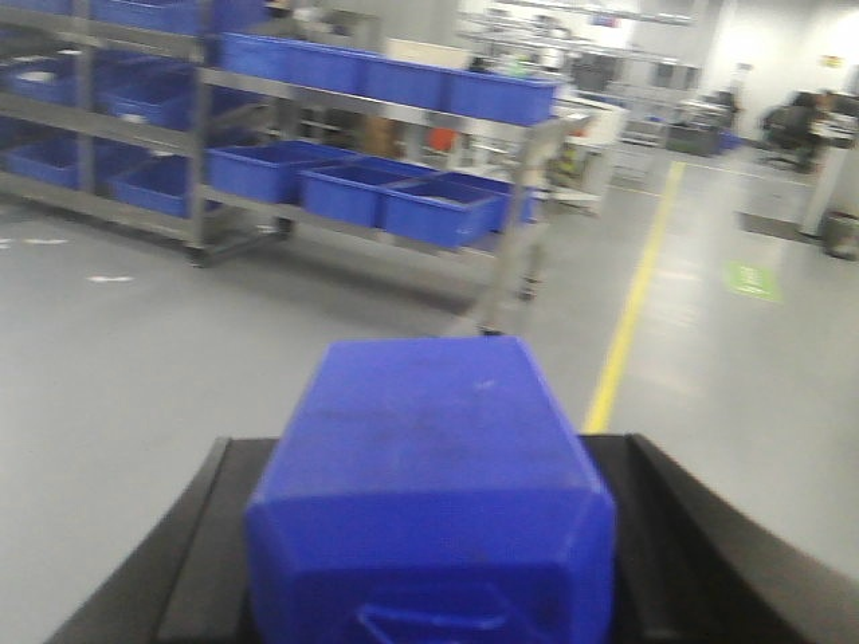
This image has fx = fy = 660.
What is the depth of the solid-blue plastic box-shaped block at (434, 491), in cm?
7.7
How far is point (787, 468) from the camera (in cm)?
203.3
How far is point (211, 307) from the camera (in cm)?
255.8
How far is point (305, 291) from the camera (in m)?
2.84
